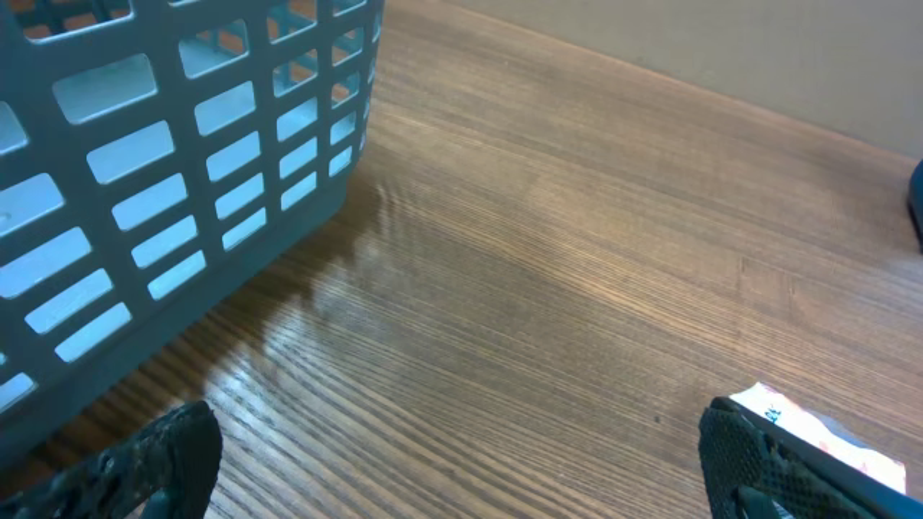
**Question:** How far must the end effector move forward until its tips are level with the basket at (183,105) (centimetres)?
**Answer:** 8.8 centimetres

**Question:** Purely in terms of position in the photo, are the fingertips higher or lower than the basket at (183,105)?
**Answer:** lower

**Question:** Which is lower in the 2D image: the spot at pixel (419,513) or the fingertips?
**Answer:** the spot at pixel (419,513)

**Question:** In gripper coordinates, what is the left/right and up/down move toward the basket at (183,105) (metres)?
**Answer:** left: 0.091 metres / up: 0.051 metres

